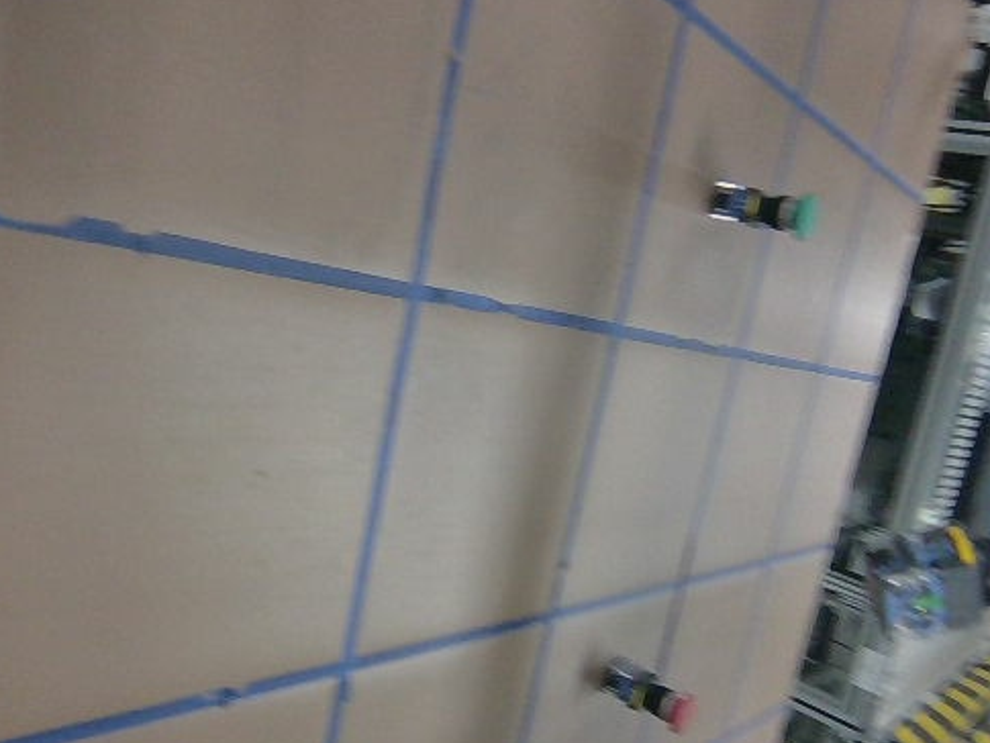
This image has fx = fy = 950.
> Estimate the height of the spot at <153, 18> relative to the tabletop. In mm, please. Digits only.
0
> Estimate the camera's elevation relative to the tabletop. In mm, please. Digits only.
377
